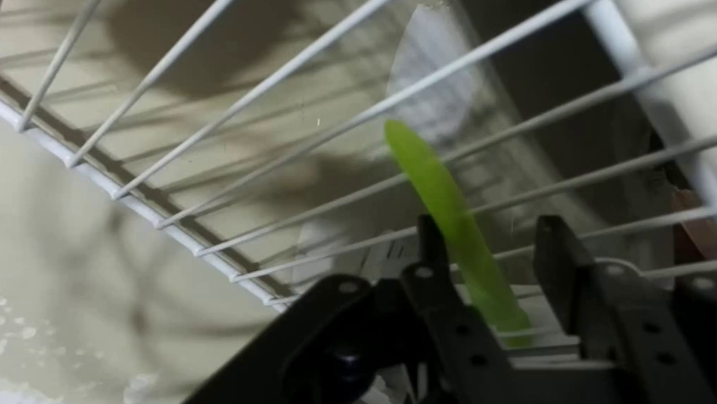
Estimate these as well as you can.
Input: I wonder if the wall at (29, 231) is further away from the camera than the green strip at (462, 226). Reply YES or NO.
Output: YES
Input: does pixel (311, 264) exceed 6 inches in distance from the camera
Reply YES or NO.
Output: YES
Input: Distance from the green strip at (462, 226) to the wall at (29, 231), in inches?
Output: 9 inches
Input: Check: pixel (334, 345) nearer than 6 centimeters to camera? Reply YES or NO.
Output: NO
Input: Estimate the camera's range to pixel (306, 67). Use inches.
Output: Approximately 17 inches.
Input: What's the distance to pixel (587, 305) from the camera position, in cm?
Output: That's 12 centimeters.
